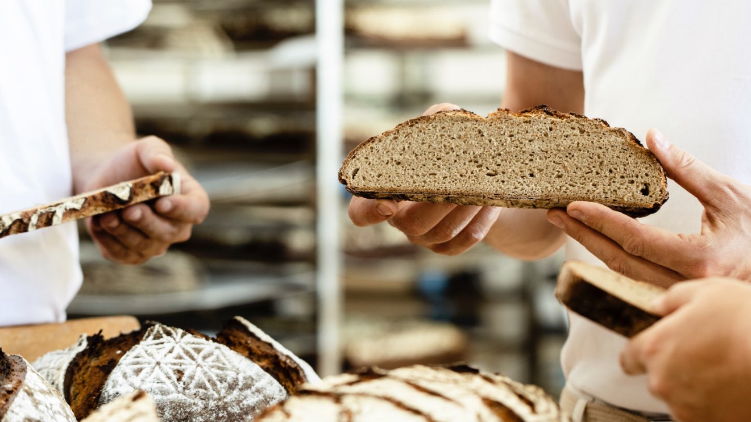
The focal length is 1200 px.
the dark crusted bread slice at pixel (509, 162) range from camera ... 96.1 centimeters
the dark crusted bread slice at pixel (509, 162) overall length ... 25.1 centimeters
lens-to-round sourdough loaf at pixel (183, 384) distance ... 89.9 centimeters
